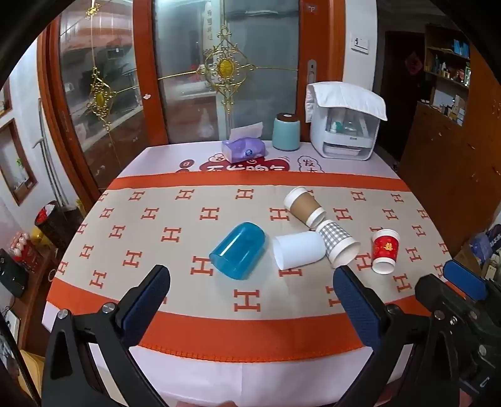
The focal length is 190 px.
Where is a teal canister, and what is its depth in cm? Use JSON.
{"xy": [286, 126], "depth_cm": 65.0}
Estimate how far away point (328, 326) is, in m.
0.27
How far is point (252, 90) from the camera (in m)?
0.69
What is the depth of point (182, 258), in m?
0.38
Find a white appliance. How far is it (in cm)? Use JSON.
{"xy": [345, 113], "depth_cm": 57.3}
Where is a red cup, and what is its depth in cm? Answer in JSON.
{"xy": [385, 240], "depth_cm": 32.4}
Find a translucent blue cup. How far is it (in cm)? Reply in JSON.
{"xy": [235, 256], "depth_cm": 32.9}
